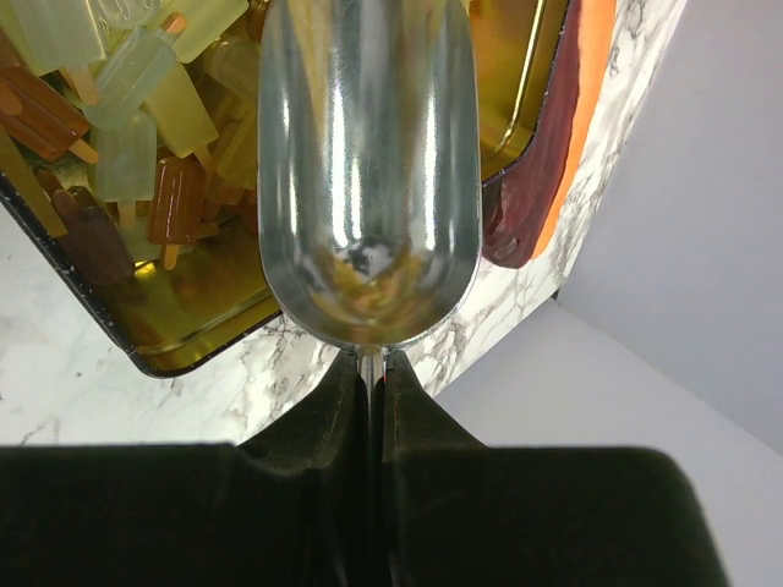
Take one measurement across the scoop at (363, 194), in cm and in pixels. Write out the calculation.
True size ≈ 5.6 cm
Endpoints: (259, 194), (478, 194)
Size in pixels = 478 − 259 = 219 px
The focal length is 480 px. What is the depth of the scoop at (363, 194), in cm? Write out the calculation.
Depth = focal length × true size / size in pixels = 480 × 5.6 / 219 = 12.3 cm
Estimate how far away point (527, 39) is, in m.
0.177
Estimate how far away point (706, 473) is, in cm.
49.3
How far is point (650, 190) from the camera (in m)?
0.474
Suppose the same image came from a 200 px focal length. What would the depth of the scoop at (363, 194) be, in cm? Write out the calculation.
Depth = focal length × true size / size in pixels = 200 × 5.6 / 219 = 5.1 cm
